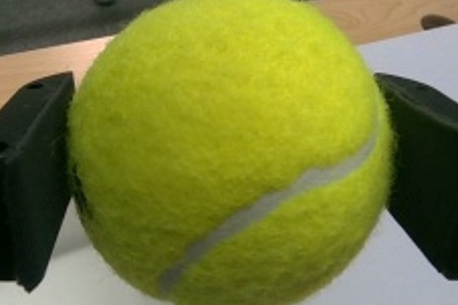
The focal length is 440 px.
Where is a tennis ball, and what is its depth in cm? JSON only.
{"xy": [231, 134], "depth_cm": 5.8}
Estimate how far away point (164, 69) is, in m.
0.061
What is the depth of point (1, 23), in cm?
142.2
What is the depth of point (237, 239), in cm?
6.1
